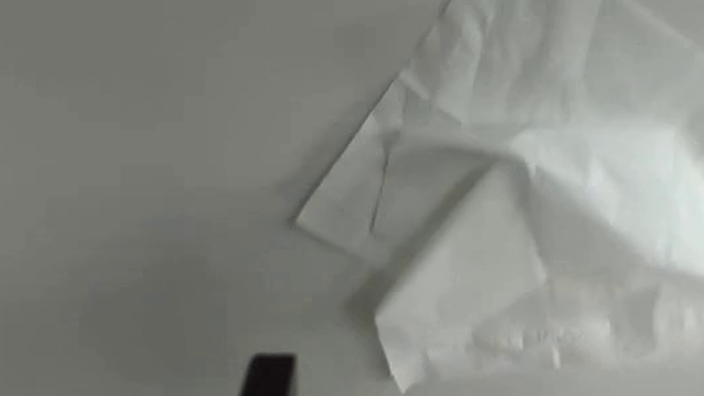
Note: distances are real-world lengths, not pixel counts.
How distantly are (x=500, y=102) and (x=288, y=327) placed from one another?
20.3 centimetres

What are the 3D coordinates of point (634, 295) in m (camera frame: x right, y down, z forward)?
(0.156, 0.054, 0.533)

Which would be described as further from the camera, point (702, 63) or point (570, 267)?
point (570, 267)

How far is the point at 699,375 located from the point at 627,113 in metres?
0.17

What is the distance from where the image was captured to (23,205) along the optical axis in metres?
0.61

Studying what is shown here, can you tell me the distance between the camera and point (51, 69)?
22.04 inches

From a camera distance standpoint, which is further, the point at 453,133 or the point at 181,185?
the point at 181,185

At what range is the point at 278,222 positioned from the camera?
0.57 metres

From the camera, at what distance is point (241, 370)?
63.6 centimetres

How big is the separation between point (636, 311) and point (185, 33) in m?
0.29

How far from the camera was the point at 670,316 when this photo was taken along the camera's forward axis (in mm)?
529

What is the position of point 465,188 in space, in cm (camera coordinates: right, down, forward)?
(6.2, -0.5, 53.1)

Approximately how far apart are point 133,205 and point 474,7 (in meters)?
0.24

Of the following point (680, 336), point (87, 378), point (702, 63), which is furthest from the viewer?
point (87, 378)

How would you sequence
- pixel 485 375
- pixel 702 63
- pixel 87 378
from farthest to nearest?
1. pixel 87 378
2. pixel 485 375
3. pixel 702 63

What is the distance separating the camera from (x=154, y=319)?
63.0 cm

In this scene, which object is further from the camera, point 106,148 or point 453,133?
point 106,148

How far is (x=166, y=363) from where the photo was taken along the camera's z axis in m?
0.65

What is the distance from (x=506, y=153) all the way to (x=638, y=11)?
0.09m

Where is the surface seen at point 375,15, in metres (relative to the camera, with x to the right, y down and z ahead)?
(0.012, -0.092, 0.504)

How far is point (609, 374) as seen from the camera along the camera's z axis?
1.887 ft

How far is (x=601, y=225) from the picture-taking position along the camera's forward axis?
49.4 cm

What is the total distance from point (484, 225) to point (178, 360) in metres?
0.24
